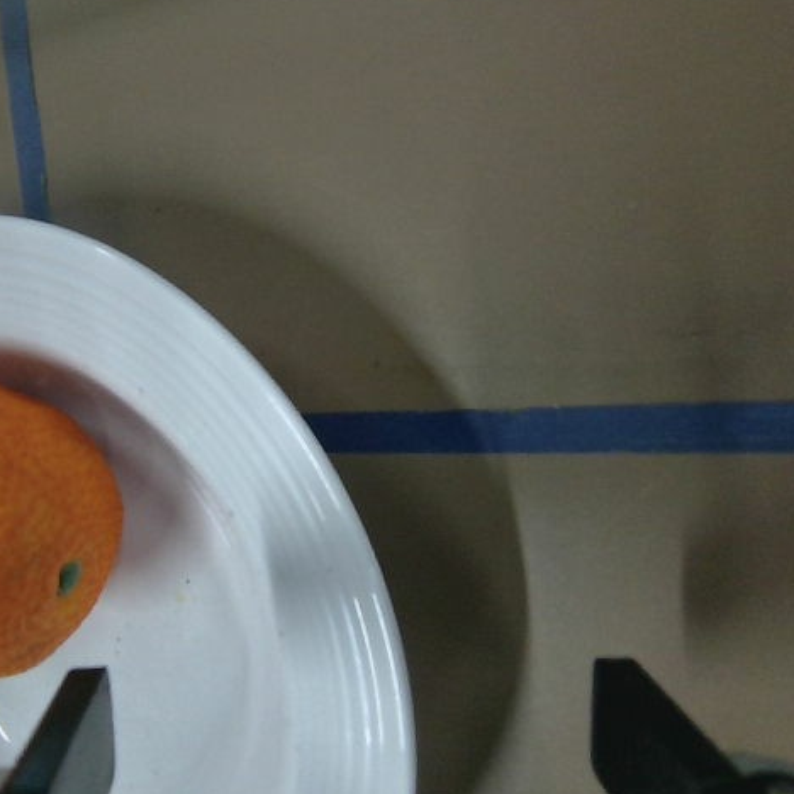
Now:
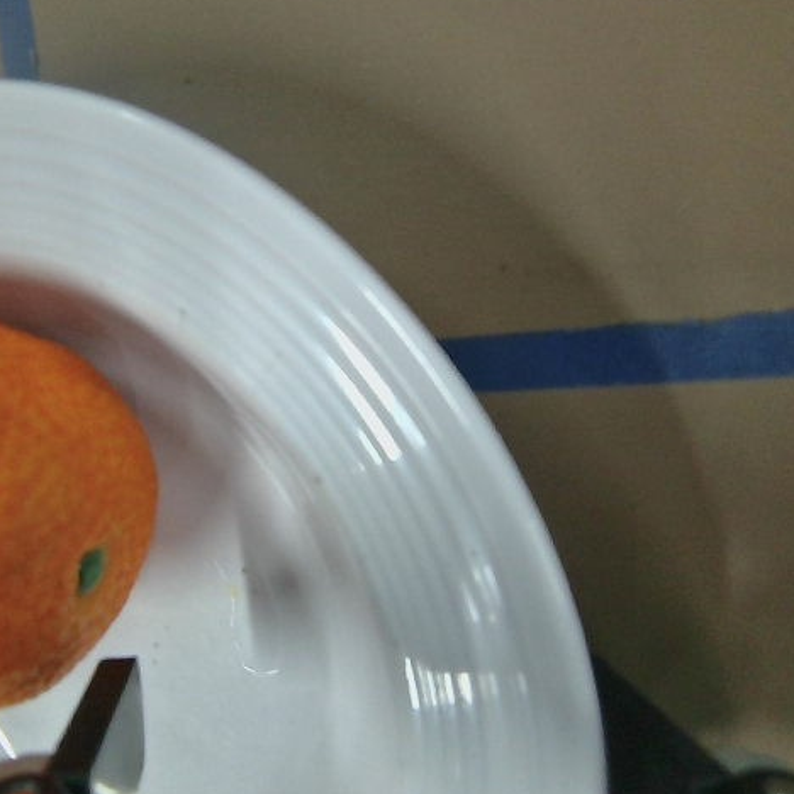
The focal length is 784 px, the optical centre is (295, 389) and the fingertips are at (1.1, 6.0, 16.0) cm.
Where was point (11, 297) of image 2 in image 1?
[18, 368]
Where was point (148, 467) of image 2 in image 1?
[114, 501]
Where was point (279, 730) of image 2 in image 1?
[210, 709]
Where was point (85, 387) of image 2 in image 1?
[69, 443]
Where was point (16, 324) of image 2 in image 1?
[20, 390]
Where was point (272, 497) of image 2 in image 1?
[209, 527]
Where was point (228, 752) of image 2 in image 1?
[171, 726]
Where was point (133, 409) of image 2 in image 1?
[106, 458]
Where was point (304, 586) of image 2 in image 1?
[230, 595]
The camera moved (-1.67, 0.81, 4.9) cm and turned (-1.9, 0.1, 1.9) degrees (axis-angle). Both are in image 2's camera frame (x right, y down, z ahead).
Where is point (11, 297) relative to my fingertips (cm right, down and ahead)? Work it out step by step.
Match in image 1: (18, 368)
Lens distortion: small
With the camera's turn undone = (18, 368) rotated by (1.9, -0.1, -1.9) degrees = (15, 351)
Parallax in y = 351 - 297 = 54 px
Pixels from centre = 351 - 389 = -38 px
Depth = (focal length * move down - pixels from centre * move ahead) / parallax = (784 * 0.81 - (-38) * 4.9) / 54 = (635.04 - (-186.2)) / 54 = 821.24 / 54 = 15.2 cm
Right of the camera = (x - centre x) * depth / focal length = (11 - 295) * 15.2 / 784 = -5.5 cm
Down from the camera = (y - centre y) * depth / focal length = (297 - 389) * 15.2 / 784 = -1.8 cm
Offset = (right, down, depth) - fingertips = (-5.5, -1.8, 15.2) - (1.1, 6.0, 16.0) = (-6.6, -7.8, -0.8) cm
Between the fingers? no
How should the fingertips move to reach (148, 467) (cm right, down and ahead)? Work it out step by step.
Match in image 1: (114, 501)
Lens distortion: small
With the camera's turn undone = (114, 501) rotated by (1.9, -0.1, -1.9) degrees = (117, 481)
Parallax in x = 117 - 148 = -31 px
Pixels from centre = 117 - 295 = -178 px
Depth = (focal length * move right - pixels from centre * move ahead) / parallax = (784 * (-1.67) - (-178) * 4.9) / (-31) = (-1309.28 - (-872.2)) / (-31) = -437.08 / (-31) = 14.1 cm
Right of the camera = (x - centre x) * depth / focal length = (148 - 295) * 14.1 / 784 = -2.6 cm
Down from the camera = (y - centre y) * depth / focal length = (467 - 389) * 14.1 / 784 = 1.4 cm
Offset = (right, down, depth) - fingertips = (-2.6, 1.4, 14.1) - (1.1, 6.0, 16.0) = (-3.7, -4.6, -1.9) cm
Between the fingers? no
